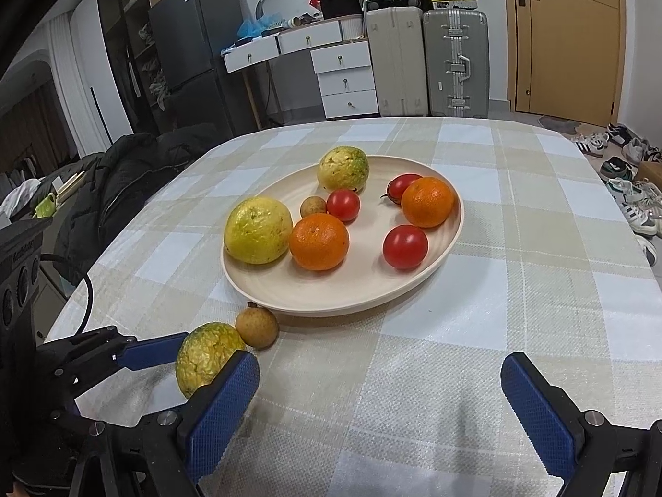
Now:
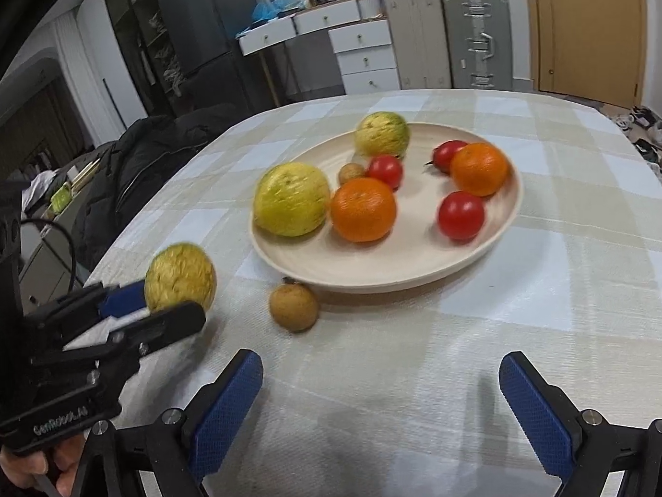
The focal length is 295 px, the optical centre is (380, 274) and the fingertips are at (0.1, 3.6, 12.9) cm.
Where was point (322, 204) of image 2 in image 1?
[284, 236]
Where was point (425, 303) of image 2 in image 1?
[369, 326]
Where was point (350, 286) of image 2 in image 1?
[304, 311]
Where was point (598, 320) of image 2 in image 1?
[533, 340]
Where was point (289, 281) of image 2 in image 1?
[252, 305]
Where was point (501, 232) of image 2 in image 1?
[438, 261]
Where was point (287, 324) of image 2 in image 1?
[251, 342]
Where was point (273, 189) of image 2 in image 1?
[240, 223]
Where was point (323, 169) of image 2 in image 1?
[286, 203]
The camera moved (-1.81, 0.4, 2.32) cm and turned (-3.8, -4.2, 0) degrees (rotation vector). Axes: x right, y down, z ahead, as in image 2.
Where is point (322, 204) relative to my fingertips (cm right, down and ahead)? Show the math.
Match in image 1: (284, 236)
Lens distortion: too large to triangulate
Depth by eye ≈ 19.0 cm
Right of the camera ≈ -3.9 cm
Down from the camera ≈ -4.7 cm
Offset = (right, down, depth) − fingertips = (-3.9, -4.7, 19.0) − (0.1, 3.6, 12.9) = (-4.0, -8.3, 6.1) cm
Between the fingers? no
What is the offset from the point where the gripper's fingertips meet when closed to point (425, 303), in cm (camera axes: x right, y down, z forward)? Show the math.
Match in image 1: (369, 326)
Lens distortion: small
Without the rotation = (369, 326) rotated by (3.8, 4.2, 0) degrees = (391, 306)
Disparity in x = 391 − 425 = -34 px
Pixels from centre = 391 − 380 = 11 px
Depth = (focal length × move right − pixels from centre × move ahead) / disparity = (295 × (-1.81) − 11 × 2.32) / (-34) = (-533.95 − 25.52) / (-34) = -559.47 / (-34) = 16.5 cm
Right of the camera = (x − centre x) × depth / focal length = (425 − 380) × 16.5 / 295 = 2.5 cm
Down from the camera = (y − centre y) × depth / focal length = (303 − 274) × 16.5 / 295 = 1.6 cm
Offset = (right, down, depth) − fingertips = (2.5, 1.6, 16.5) − (0.1, 3.6, 12.9) = (2.4, -2.0, 3.6) cm
Between the fingers? no
